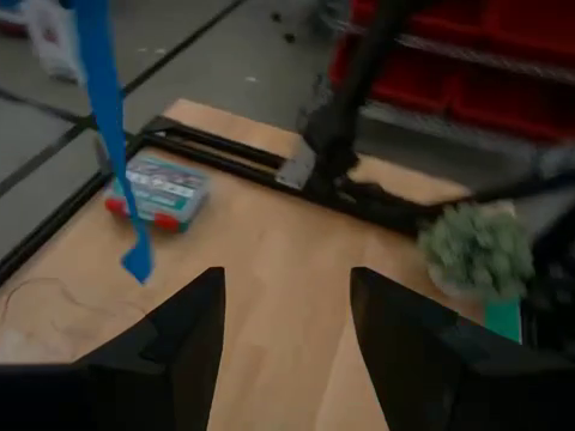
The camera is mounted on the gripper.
Is pixel column 371, row 29 less than 40 inches from the camera?
yes

Let me know the depth of pixel column 256, row 321.
approx. 21.5 inches

Estimate the camera's range to pixel column 262, row 141.
approx. 32.2 inches

What's the range from the camera to pixel column 219, row 175?
approx. 29.1 inches

I want to know how far pixel column 241, row 90 is from pixel column 219, row 175.
approx. 74.4 inches

Find the real distance, not the image one, between pixel column 345, row 102 and pixel column 454, row 384.
approx. 22.6 inches

What depth does the camera see pixel column 345, row 102 at?
approx. 23.6 inches

